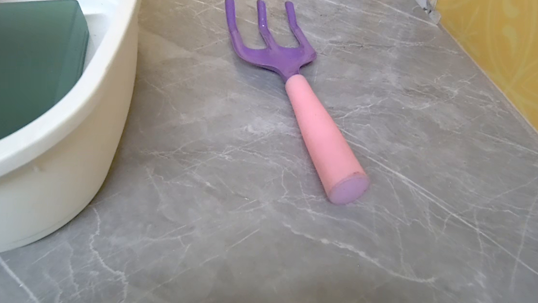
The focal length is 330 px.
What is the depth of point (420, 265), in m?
0.19
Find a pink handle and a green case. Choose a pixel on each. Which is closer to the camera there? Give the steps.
Pink handle: pixel (342, 175), depth ≈ 19.1 cm
Green case: pixel (17, 69), depth ≈ 21.7 cm
Comparison: 19.1 < 21.7
Closer: pink handle
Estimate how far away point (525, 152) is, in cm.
24.6
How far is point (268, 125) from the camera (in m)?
0.24
